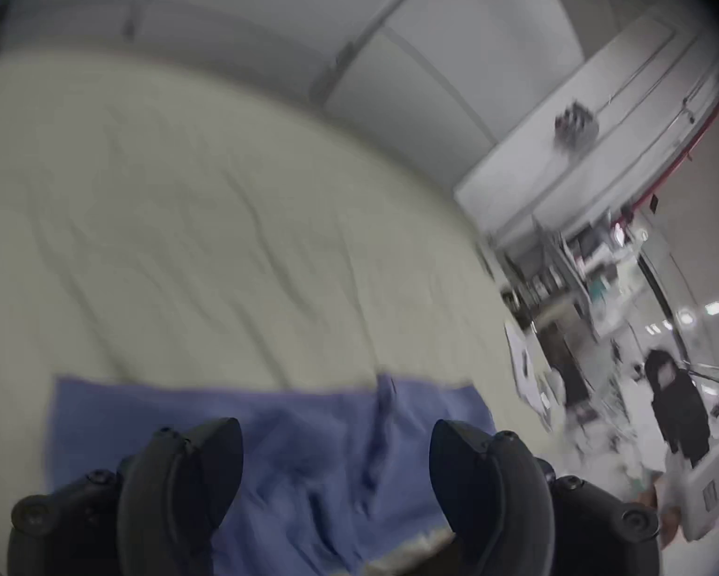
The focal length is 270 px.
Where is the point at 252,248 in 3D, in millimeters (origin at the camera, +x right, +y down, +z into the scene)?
(-106, -41, 248)

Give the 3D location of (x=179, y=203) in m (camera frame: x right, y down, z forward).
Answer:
(-0.173, -0.086, 0.212)

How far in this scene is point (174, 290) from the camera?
0.172 meters

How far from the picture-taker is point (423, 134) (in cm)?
145.9

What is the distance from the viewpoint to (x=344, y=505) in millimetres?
156

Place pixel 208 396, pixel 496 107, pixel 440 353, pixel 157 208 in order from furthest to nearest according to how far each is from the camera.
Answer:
pixel 496 107, pixel 440 353, pixel 157 208, pixel 208 396

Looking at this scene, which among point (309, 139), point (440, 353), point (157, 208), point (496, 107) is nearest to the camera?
point (157, 208)

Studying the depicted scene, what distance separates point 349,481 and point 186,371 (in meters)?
0.150

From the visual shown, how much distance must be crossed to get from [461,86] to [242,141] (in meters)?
1.502

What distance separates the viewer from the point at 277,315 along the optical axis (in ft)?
0.746

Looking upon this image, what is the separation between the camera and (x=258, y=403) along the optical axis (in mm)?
165

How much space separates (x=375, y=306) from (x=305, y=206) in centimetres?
16.6

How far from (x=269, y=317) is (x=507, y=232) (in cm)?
247.0

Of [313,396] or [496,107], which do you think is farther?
[496,107]

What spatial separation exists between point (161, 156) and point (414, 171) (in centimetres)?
104.6

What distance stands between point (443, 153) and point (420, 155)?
0.588ft

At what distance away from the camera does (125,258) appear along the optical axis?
0.152 m

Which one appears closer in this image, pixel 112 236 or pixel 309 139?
pixel 112 236

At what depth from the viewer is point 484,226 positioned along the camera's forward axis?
2.339m

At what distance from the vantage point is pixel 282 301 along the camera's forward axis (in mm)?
239

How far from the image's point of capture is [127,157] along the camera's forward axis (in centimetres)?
18.7

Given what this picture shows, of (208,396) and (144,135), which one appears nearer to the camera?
(208,396)

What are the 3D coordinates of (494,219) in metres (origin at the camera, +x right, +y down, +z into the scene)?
(1.274, -0.650, 2.263)
